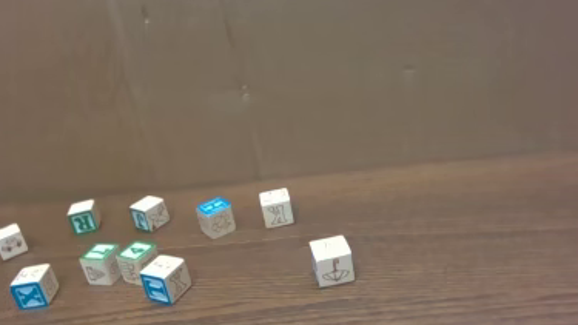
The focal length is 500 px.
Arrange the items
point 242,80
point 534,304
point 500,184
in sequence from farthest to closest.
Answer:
point 242,80
point 500,184
point 534,304

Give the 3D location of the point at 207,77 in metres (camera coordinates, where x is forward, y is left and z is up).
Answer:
(0.615, 0.101, 0.103)

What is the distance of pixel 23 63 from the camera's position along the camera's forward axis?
0.652 meters

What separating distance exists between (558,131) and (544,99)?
42 millimetres

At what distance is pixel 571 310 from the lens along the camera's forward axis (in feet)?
1.157

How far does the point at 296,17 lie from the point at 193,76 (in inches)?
5.67

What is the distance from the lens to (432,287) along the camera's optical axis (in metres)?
0.398

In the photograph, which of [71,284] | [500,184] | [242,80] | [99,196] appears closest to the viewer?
[71,284]

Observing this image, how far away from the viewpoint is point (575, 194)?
49.4 cm

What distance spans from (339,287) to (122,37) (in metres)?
0.408

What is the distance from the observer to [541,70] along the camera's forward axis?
21.77 inches

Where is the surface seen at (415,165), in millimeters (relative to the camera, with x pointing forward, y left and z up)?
(617, -150, -5)

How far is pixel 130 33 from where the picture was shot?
0.609m

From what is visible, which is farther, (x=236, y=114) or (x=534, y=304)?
(x=236, y=114)

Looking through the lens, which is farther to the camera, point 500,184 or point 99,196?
point 99,196

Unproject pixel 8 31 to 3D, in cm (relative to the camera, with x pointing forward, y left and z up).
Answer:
(63.8, 36.9, 17.3)

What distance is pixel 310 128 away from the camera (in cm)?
61.9

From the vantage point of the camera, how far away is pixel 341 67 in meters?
0.584

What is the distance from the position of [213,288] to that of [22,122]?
17.09 inches

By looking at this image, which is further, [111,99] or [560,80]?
[111,99]

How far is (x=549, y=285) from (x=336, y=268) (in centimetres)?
15.6

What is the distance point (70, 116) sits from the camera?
671mm

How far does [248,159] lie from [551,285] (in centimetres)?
37.7
